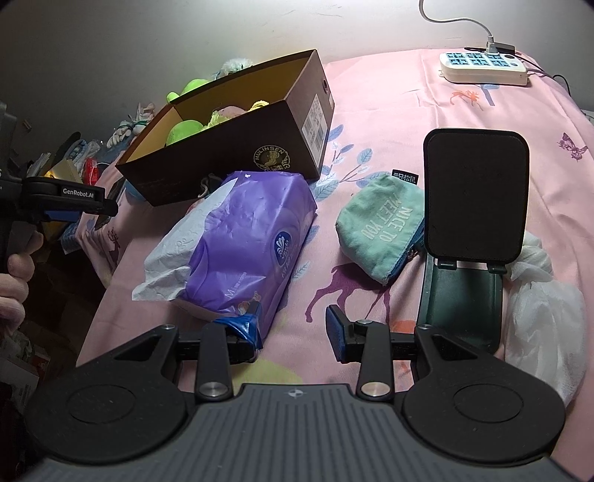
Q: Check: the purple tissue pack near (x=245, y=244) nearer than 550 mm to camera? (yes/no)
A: Yes.
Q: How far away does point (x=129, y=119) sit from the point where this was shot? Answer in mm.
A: About 827 mm.
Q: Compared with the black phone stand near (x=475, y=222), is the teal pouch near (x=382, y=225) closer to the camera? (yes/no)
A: No.
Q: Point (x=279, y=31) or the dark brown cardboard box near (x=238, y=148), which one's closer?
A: The dark brown cardboard box near (x=238, y=148).
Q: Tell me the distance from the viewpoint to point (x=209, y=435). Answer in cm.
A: About 4.1 cm.
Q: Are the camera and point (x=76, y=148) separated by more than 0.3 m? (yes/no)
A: Yes.
